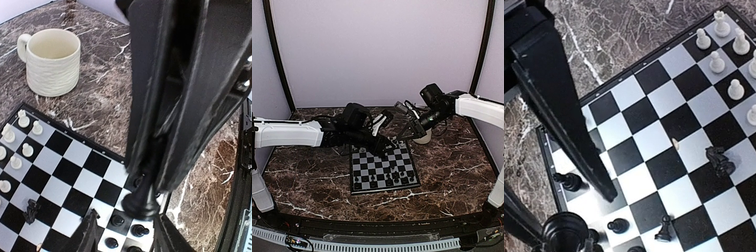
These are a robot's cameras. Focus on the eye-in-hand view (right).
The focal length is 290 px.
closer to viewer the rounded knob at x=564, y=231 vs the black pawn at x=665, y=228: the rounded knob
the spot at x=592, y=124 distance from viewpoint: 31.9 centimetres
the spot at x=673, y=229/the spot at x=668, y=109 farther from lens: the spot at x=668, y=109
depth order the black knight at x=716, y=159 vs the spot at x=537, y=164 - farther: the spot at x=537, y=164
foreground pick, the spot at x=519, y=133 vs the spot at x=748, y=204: the spot at x=748, y=204
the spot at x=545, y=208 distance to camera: 32.4 centimetres
